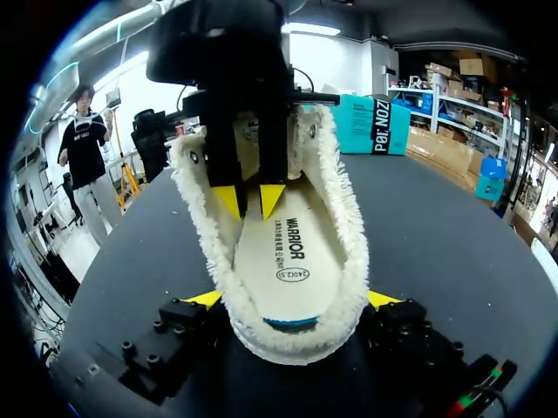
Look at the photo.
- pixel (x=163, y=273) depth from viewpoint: 12.8 cm.
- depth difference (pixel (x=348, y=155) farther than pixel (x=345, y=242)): 31.2 cm.
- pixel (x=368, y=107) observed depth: 33.9 cm.
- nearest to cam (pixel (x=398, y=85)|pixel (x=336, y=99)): Pixel (x=336, y=99).
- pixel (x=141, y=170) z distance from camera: 224.0 cm.
